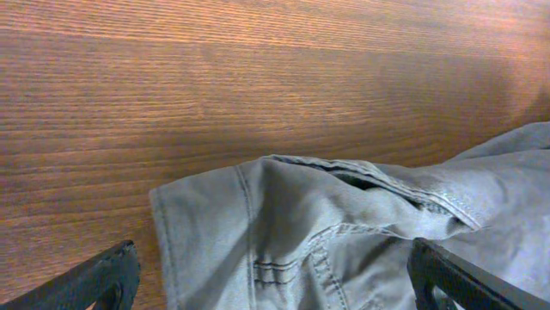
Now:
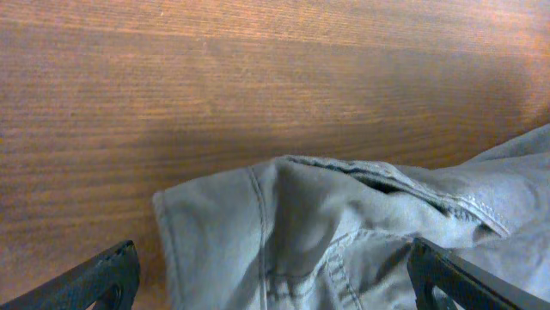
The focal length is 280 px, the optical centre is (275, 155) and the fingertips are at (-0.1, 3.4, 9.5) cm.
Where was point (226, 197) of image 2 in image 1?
[216, 193]
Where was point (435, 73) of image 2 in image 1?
[419, 76]
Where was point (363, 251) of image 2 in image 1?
[346, 244]
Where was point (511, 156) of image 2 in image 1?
[490, 154]
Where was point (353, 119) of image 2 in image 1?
[340, 120]
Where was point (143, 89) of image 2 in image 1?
[139, 93]
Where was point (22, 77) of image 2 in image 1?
[25, 83]
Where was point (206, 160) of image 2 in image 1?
[200, 159]
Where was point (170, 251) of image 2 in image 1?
[165, 242]
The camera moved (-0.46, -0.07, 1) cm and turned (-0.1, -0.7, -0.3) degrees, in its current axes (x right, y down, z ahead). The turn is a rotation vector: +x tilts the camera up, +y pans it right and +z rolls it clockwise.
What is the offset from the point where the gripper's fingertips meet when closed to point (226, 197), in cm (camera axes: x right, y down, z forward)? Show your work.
Match in image 1: (216, 193)
Lens distortion: small
Without the rotation = (216, 193) rotated by (0.1, 0.7, 0.3) degrees = (219, 192)
Parallax in x = 219 − 226 = -7 px, too small to triangulate
Estimated depth ≈ 13.0 cm
Right of the camera = (x − centre x) × depth ÷ focal length = (226 − 275) × 13.0 ÷ 280 = -2.3 cm
Down from the camera = (y − centre y) × depth ÷ focal length = (197 − 155) × 13.0 ÷ 280 = 1.9 cm
Offset = (right, down, depth) − fingertips = (-2.3, 1.9, 13.0) − (-0.1, 3.4, 9.5) = (-2.2, -1.5, 3.5) cm
If I closed now, would that point be between the fingertips? no
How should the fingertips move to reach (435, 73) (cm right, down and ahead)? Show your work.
Match in image 1: (419, 76)
Lens distortion: small
Without the rotation = (419, 76) rotated by (0.1, 0.7, 0.3) degrees = (424, 76)
Parallax in x = 424 − 435 = -11 px
Pixels from centre = 424 − 275 = 149 px
Depth = (focal length × move right − pixels from centre × move ahead) ÷ parallax = (280 × (-0.46) − 149 × 1) ÷ (-11) = (-128.8 − 149) ÷ (-11) = -277.8 ÷ (-11) = 25.3 cm
Right of the camera ≈ 14.6 cm
Down from the camera ≈ -7.5 cm
Offset = (right, down, depth) − fingertips = (14.6, -7.5, 25.3) − (-0.1, 3.4, 9.5) = (14.7, -10.9, 15.8) cm
If I closed now, would that point be between the fingertips? no
